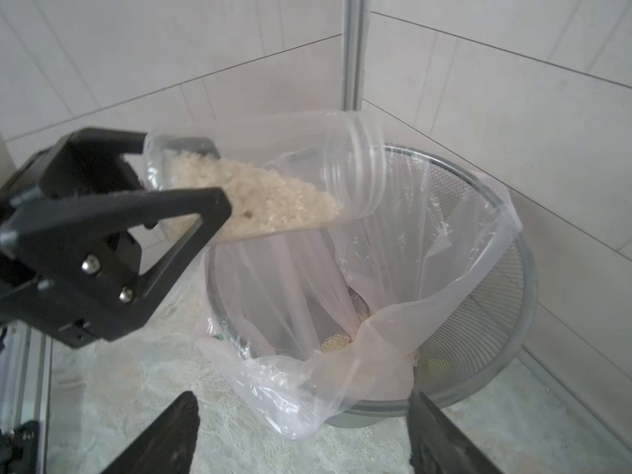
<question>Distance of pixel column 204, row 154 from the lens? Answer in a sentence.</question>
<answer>It's 14.3 cm away.</answer>
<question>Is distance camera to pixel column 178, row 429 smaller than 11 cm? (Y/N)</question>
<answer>Y</answer>
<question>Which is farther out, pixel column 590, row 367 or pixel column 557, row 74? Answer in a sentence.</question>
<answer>Pixel column 590, row 367 is deeper.</answer>
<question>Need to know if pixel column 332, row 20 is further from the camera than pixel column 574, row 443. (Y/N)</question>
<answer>Y</answer>
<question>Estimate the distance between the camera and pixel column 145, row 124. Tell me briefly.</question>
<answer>About 43.7 cm from the camera.</answer>
